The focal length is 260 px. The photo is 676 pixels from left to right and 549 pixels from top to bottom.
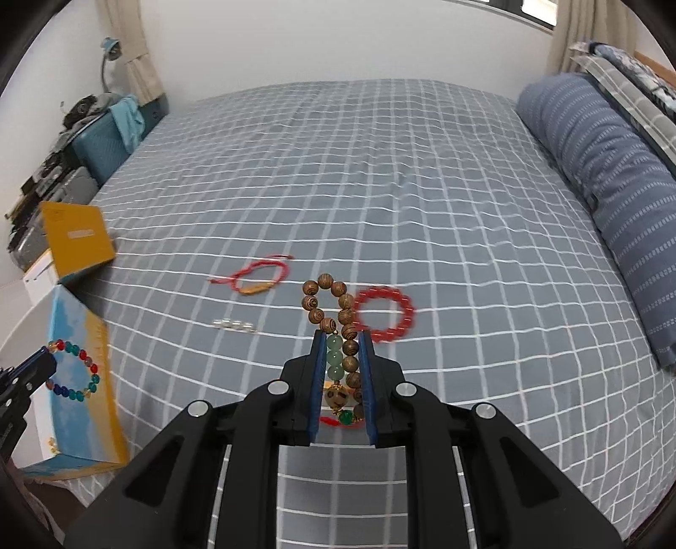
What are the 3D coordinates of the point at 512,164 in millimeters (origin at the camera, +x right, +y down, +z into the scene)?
(411, -271, 501)

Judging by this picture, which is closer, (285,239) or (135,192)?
(285,239)

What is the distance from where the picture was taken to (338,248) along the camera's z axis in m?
0.356

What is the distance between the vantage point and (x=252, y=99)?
2.440ft

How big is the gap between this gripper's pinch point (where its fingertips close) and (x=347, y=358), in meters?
0.013

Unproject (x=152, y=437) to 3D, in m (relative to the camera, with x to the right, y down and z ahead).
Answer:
(-0.223, 0.188, 0.192)

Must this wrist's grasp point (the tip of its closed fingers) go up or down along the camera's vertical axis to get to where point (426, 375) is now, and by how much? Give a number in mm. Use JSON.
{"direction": "down", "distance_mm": 64}

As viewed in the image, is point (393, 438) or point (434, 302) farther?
point (434, 302)

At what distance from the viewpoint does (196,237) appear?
388 mm

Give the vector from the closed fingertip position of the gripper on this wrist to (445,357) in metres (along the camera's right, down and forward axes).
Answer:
(0.104, 0.050, 0.119)

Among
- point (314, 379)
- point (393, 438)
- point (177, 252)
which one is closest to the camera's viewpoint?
point (393, 438)

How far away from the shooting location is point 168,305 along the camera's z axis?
30.3cm

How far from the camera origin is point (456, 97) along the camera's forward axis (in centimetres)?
65.8

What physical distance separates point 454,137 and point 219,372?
70.9 cm

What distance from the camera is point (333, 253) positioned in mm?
350

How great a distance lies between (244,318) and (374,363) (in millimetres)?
240

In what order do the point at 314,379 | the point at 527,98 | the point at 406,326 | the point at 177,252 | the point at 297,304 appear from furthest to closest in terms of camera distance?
the point at 527,98
the point at 177,252
the point at 297,304
the point at 406,326
the point at 314,379

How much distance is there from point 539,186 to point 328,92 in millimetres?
710

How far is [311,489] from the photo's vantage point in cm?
17.6

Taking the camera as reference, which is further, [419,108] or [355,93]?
[355,93]

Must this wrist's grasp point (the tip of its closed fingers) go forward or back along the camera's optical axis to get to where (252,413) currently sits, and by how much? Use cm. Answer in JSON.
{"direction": "back", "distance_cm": 6.6}

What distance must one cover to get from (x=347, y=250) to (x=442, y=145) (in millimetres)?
415

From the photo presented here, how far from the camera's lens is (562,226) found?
37.0cm

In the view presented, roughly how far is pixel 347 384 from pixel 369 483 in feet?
0.512

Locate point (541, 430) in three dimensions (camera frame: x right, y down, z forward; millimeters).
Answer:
(210, 167, 182)

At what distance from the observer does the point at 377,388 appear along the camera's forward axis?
78 millimetres

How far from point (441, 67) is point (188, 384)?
43.89 inches
